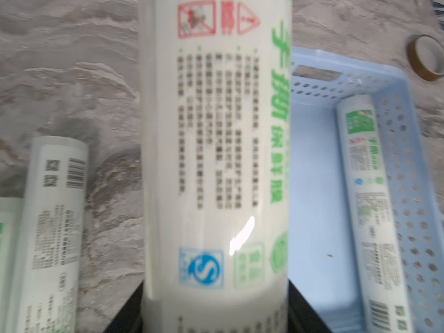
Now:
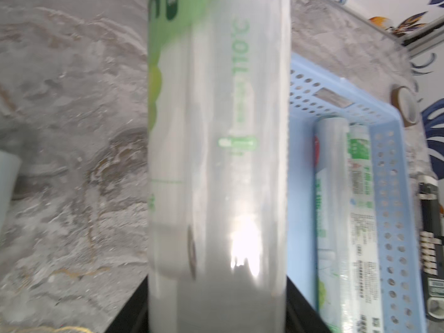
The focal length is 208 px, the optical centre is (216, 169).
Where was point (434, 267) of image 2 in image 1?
out of view
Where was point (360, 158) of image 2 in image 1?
[363, 131]
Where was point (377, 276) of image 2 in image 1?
[396, 259]
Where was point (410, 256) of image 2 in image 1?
[434, 230]
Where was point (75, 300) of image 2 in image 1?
[83, 311]
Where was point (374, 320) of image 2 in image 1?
[397, 308]
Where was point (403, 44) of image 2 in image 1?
out of view
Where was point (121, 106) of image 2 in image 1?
[103, 135]
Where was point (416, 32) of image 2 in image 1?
out of view
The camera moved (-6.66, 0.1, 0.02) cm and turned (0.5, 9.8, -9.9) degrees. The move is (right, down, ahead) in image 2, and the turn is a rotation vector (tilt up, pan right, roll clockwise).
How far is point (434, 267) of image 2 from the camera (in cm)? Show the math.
Same point in image 1: out of view, so can't triangulate
Depth by eye ≈ 42.9 cm
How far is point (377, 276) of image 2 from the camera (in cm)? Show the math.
Same point in image 1: (396, 259)
Lens distortion: small, but non-square pixels can throw off triangulation
Depth by eye ≈ 28.4 cm
